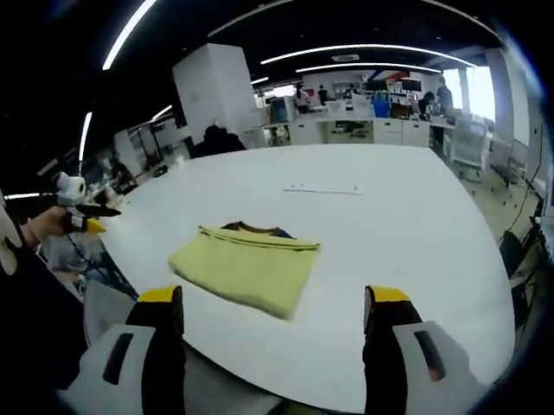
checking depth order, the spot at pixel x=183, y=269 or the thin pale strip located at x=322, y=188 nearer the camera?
The spot at pixel x=183, y=269.
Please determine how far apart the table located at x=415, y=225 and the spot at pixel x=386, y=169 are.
Approx. 36.6 centimetres.
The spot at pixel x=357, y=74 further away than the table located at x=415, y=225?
Yes.
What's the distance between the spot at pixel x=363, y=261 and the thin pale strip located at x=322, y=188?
Approx. 33.7 centimetres.
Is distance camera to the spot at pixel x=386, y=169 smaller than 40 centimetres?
No.
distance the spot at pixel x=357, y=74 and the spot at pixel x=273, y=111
Approx. 470.9 centimetres.
